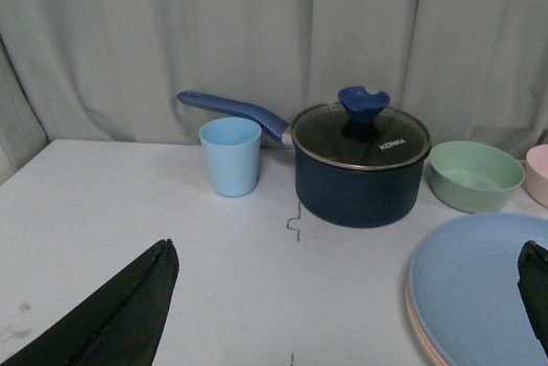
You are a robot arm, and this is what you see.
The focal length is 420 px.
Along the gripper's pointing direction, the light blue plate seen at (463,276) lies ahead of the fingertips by 8.9 in.
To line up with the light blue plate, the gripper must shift right.
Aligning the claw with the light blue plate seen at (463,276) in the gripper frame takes 6.1 in to the right and 9.7 in down.
